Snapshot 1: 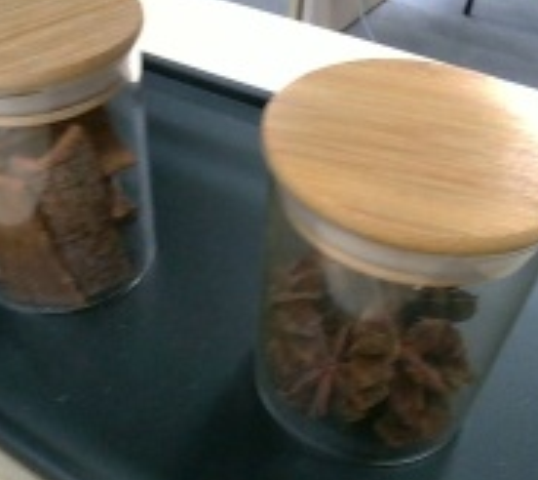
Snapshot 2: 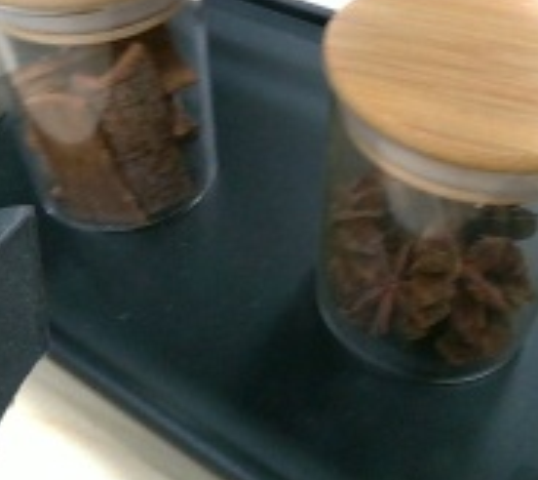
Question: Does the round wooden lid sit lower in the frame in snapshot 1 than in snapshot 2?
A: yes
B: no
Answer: A

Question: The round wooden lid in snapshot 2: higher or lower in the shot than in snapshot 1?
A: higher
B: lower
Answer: A

